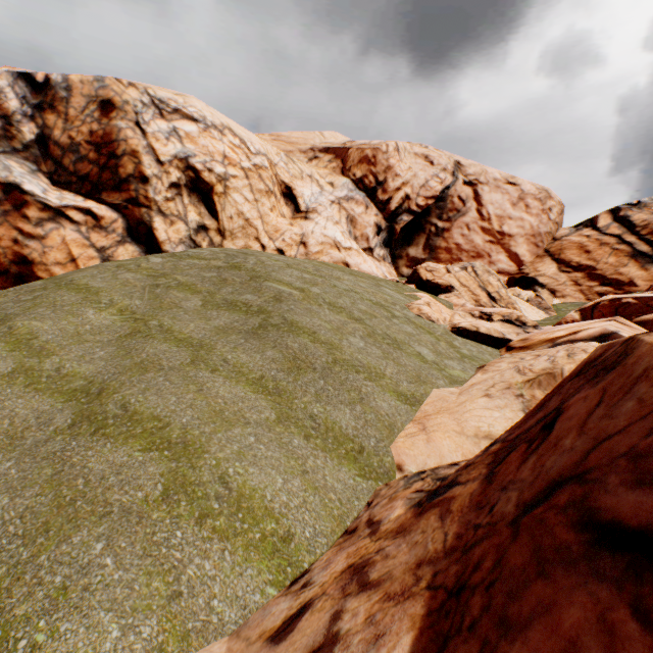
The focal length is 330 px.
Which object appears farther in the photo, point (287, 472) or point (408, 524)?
point (287, 472)

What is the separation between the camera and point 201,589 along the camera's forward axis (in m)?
4.29

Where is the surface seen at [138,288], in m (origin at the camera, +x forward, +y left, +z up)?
(14.11, 8.13, 1.65)

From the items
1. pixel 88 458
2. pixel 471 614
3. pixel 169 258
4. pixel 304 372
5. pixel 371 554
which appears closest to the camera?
pixel 471 614

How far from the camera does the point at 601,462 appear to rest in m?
2.11

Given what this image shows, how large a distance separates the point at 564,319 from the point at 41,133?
32287mm

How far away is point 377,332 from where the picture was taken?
1348 centimetres

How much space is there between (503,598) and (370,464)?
5839 millimetres

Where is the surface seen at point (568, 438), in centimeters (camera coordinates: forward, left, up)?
(280, -208, -96)

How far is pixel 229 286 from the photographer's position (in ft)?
49.6

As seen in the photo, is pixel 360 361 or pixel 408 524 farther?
pixel 360 361

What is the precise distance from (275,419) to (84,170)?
67.7ft

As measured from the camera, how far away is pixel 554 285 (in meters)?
33.6

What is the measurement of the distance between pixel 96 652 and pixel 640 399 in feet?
18.3

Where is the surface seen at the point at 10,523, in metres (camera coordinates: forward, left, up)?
(4.71, 4.56, -2.85)

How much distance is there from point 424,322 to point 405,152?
2747 cm

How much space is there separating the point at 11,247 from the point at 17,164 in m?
5.14

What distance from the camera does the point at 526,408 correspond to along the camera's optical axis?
27.9 ft

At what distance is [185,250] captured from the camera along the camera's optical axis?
20.3m

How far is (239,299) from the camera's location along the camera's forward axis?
13.9m

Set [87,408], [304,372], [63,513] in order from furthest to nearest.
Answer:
[304,372]
[87,408]
[63,513]

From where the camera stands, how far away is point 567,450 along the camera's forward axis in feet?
8.67

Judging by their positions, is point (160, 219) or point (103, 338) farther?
point (160, 219)
